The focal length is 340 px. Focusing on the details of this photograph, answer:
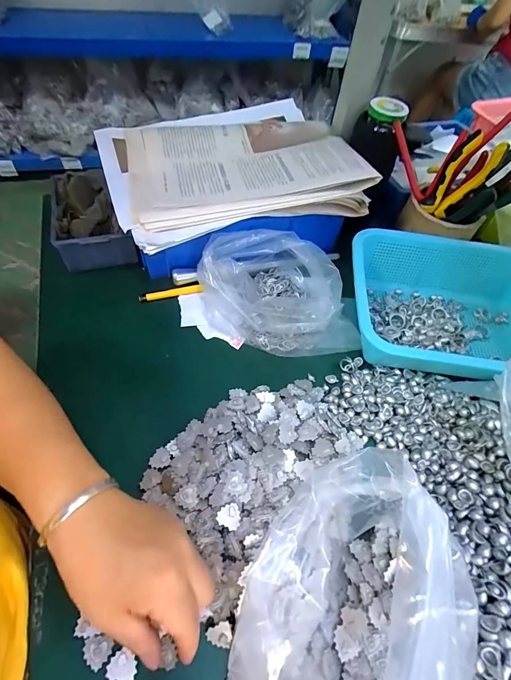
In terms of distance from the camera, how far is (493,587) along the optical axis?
25.6 cm

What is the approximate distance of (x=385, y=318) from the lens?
0.440m

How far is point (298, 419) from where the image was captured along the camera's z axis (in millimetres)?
343

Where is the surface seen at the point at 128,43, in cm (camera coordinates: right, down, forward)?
(-73.5, -171.8, 200.6)

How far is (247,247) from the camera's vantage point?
417 millimetres

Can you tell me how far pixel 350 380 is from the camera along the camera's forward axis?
1.274 ft

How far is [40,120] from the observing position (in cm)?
209.9

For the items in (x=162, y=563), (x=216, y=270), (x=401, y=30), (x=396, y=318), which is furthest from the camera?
(x=401, y=30)

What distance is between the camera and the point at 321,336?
16.33 inches

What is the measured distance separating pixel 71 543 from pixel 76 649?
103mm

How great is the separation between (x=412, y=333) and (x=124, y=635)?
0.403m

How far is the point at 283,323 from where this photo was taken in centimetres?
40.6

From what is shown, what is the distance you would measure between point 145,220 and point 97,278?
137 millimetres

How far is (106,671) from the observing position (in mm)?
238

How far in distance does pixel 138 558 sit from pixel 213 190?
1.172 ft

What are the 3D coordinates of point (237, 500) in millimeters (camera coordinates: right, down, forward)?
(-15, 137, 288)

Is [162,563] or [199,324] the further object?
[199,324]

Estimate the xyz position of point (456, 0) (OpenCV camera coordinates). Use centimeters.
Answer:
(72.9, -123.3, 125.9)

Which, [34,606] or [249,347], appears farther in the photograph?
[249,347]

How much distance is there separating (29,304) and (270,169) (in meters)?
1.387

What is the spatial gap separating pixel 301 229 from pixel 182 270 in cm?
16.2

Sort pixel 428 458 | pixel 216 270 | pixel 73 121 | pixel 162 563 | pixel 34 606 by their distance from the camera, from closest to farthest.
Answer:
pixel 162 563 → pixel 34 606 → pixel 428 458 → pixel 216 270 → pixel 73 121

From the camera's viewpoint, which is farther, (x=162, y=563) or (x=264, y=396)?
(x=264, y=396)
